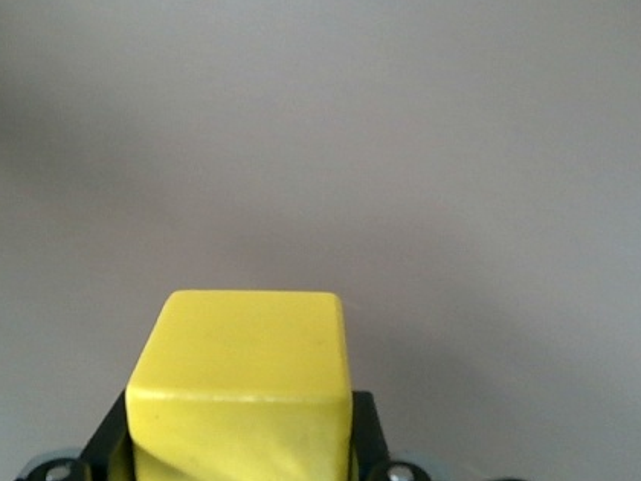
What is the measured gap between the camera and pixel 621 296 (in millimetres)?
340

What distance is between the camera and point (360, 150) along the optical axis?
1.094 feet

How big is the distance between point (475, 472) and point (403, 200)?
0.567ft

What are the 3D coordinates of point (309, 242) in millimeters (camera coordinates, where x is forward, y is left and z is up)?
(347, 7, -1)

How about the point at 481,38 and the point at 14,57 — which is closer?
the point at 481,38

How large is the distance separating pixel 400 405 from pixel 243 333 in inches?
9.03

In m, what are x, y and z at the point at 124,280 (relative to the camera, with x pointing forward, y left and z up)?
(0.362, 0.122, -0.024)

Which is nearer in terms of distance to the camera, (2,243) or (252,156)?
(252,156)

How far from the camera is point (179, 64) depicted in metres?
0.331

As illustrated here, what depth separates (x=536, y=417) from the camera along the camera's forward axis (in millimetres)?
359

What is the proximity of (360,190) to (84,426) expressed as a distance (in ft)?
0.783

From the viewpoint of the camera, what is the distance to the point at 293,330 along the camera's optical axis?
16.2cm

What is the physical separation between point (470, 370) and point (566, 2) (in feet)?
0.691

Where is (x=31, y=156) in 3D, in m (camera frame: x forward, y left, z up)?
(0.349, 0.177, 0.051)

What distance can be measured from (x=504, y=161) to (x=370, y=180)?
2.92 inches

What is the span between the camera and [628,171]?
32.5 centimetres

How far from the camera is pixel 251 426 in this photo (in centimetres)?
13.6

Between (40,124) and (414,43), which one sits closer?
(414,43)

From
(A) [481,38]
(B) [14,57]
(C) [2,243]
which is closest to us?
(A) [481,38]

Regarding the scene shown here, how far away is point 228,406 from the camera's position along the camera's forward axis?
134 millimetres

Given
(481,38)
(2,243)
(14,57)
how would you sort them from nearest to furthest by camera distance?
(481,38) < (14,57) < (2,243)

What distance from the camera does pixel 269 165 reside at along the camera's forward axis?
339mm

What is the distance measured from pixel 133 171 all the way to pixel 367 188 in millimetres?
139
